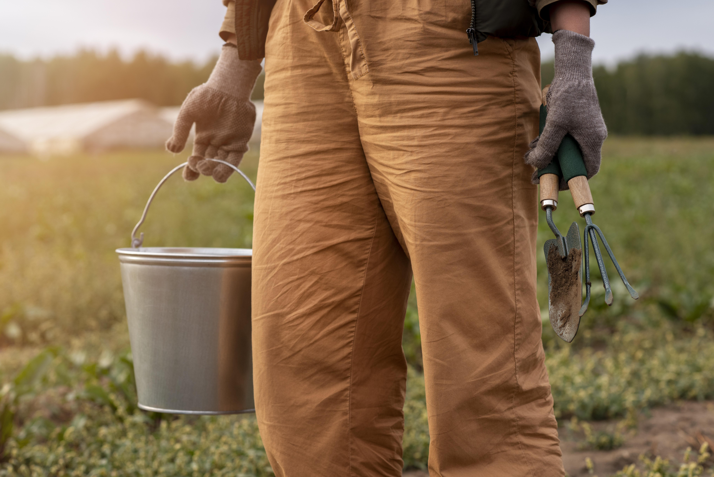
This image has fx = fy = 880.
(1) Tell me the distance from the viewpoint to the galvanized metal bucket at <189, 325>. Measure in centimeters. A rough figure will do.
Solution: Roughly 119 centimeters.
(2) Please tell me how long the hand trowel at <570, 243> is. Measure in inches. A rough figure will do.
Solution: Roughly 11 inches.
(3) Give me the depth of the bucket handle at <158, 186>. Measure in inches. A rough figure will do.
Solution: Roughly 50 inches.
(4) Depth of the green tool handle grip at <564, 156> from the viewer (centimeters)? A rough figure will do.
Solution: Roughly 94 centimeters.
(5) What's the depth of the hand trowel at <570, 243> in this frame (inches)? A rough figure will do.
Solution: Roughly 37 inches.
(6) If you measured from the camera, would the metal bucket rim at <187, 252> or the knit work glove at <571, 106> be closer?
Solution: The knit work glove.
